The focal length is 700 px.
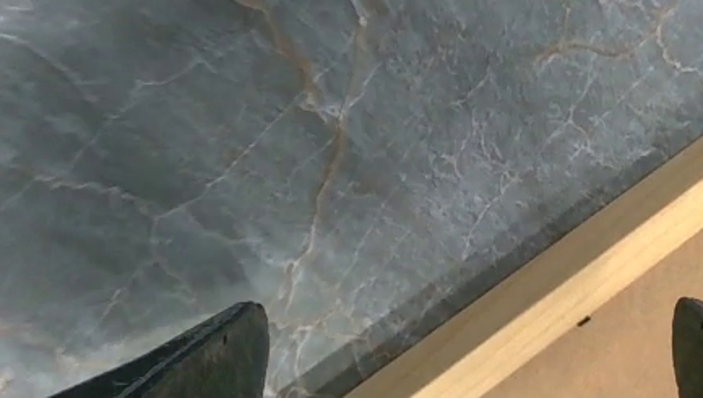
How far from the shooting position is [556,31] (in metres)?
0.165

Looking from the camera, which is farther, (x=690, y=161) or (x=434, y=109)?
(x=690, y=161)

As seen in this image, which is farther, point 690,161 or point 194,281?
point 690,161

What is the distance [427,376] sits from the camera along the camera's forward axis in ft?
0.575

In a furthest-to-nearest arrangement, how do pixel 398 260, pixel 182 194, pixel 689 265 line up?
pixel 689 265, pixel 398 260, pixel 182 194

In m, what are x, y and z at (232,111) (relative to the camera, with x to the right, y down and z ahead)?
(-0.023, -0.017, 0.148)

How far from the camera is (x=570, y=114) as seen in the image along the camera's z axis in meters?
0.175

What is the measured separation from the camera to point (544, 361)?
18.9 cm

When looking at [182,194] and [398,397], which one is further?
[398,397]

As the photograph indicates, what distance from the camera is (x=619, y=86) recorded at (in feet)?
0.580

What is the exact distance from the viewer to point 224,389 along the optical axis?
129 mm

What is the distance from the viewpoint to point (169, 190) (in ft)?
0.492

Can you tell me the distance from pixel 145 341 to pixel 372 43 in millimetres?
81

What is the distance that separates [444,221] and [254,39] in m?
0.063

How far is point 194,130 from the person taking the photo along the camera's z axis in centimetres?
14.7

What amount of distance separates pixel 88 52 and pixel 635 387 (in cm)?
17.4

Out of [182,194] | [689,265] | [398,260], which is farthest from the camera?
[689,265]

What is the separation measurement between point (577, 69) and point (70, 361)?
13.3cm

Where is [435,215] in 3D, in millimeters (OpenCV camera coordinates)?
(21, 4, 172)

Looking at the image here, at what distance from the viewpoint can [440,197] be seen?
171mm

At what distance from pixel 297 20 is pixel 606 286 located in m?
0.108

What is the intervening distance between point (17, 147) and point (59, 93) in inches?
0.49

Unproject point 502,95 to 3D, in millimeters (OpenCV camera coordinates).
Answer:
(36, -25, 166)
